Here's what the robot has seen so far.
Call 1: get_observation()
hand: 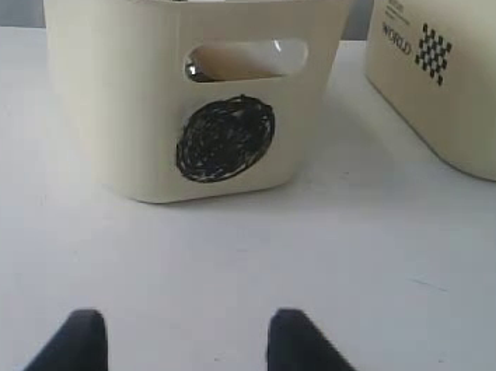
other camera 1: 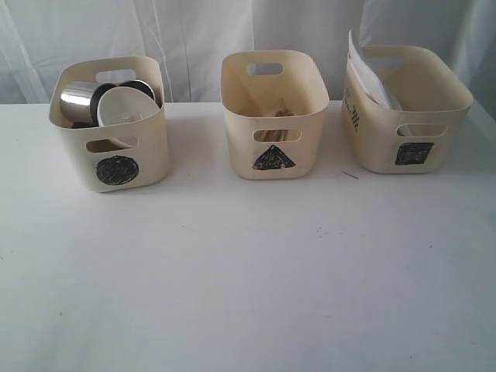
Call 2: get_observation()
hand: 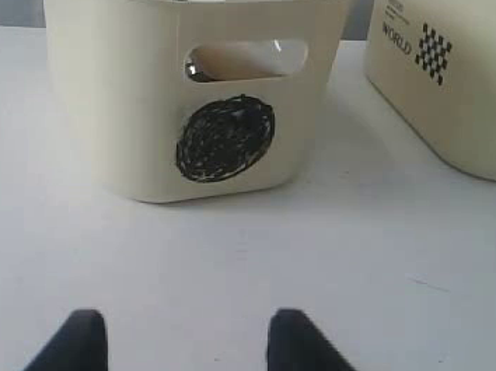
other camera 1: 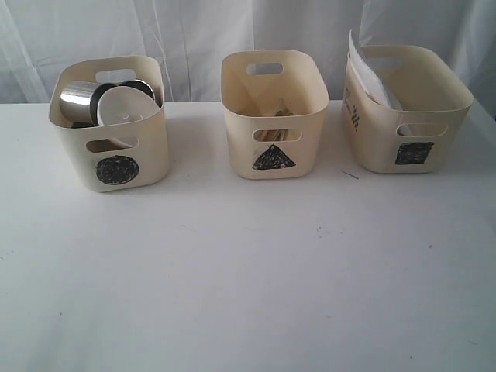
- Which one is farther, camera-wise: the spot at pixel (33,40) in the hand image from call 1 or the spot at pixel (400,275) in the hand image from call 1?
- I'd go with the spot at pixel (33,40) in the hand image from call 1.
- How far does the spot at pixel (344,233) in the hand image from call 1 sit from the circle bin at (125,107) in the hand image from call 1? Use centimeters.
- Just about 16.4 cm.
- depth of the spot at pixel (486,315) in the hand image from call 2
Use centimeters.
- Somewhere near 40.8 cm.
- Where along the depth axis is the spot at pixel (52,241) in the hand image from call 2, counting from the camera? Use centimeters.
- It's roughly 40.2 cm from the lens.
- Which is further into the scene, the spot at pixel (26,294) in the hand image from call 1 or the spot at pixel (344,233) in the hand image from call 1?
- The spot at pixel (344,233) in the hand image from call 1 is deeper.
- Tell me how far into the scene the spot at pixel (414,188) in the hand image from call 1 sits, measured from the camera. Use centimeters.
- 51.9 cm, roughly.
